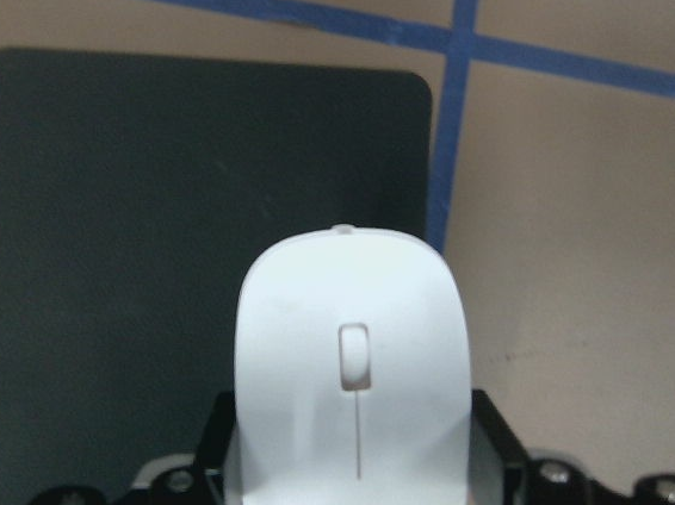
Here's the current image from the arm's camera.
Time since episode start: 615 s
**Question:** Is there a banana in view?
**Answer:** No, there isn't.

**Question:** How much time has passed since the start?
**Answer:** 615 seconds

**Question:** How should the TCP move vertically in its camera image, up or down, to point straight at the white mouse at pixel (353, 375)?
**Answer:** Up

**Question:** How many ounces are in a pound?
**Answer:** 16 ounces

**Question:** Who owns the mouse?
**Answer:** I can't tell who owns it from the photo.

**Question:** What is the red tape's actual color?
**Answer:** Blue

